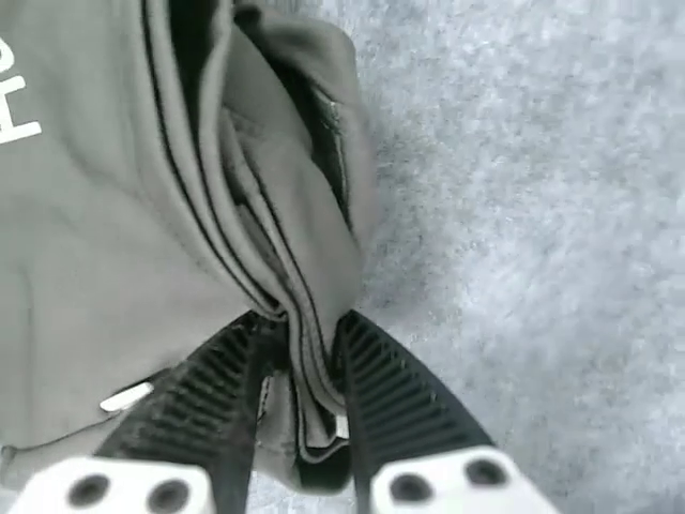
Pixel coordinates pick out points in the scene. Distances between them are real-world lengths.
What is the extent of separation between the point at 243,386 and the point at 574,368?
15.1 centimetres

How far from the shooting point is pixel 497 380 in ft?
0.644

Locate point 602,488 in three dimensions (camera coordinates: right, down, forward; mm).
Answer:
(115, 103, 210)

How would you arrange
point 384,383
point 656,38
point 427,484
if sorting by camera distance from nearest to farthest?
point 427,484, point 384,383, point 656,38

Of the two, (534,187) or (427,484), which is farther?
(534,187)

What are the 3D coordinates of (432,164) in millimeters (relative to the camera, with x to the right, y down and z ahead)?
(34, -30, 171)

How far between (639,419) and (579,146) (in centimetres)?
11.8

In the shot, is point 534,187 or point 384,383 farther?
point 534,187

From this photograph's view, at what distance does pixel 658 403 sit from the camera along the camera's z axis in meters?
0.199

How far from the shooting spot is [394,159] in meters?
0.170

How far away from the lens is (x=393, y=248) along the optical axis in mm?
179

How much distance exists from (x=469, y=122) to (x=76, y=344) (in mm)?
160

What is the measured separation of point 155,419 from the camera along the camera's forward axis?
0.087m

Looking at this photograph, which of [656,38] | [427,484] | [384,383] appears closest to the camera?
[427,484]

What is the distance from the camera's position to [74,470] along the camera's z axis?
75 millimetres

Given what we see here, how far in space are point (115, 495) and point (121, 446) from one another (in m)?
0.012

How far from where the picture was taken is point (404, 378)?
100 millimetres

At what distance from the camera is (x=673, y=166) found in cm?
16.9

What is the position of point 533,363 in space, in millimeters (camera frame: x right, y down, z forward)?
(79, 45, 195)

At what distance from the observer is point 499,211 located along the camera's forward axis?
0.176 metres

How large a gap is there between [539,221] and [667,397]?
9.5 centimetres

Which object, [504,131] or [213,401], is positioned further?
[504,131]

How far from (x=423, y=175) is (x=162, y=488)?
0.129 m
